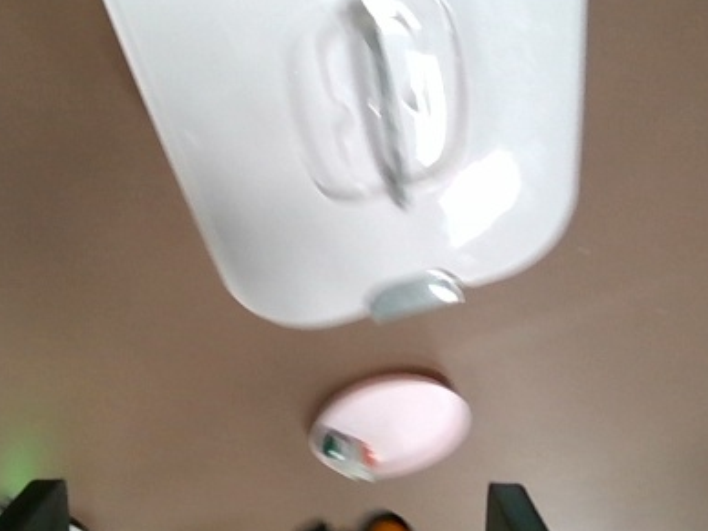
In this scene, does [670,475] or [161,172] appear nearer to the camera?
[161,172]

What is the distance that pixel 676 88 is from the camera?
1.996 ft

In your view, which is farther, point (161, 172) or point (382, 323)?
point (382, 323)

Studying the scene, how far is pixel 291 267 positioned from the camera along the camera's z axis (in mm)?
455

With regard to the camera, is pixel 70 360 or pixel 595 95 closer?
pixel 595 95

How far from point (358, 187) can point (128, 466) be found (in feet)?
1.788

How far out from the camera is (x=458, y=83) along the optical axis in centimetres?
39.0

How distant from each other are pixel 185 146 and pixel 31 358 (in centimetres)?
39.1

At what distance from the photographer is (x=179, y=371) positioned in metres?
0.721

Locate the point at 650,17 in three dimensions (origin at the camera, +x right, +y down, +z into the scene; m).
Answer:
(0.231, -0.194, 0.558)

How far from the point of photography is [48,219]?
568 millimetres

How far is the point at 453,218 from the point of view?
453 mm

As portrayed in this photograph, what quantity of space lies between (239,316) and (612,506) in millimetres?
742

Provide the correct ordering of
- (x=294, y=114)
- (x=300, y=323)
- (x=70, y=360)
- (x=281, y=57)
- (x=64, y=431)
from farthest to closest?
(x=64, y=431) > (x=70, y=360) > (x=300, y=323) > (x=294, y=114) > (x=281, y=57)

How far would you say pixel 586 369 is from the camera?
0.858m

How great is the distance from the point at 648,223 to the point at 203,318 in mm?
448

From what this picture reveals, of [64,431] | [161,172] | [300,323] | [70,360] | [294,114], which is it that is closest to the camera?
[294,114]

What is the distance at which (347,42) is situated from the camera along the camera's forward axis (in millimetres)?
361

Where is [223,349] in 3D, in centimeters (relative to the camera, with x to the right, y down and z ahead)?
(-13.2, 8.4, 71.1)

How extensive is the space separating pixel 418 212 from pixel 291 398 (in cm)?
40.2

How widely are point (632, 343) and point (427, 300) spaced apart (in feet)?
1.472

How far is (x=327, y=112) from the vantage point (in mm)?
386

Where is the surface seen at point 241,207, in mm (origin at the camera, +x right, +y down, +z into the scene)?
(-67, -35, 416)
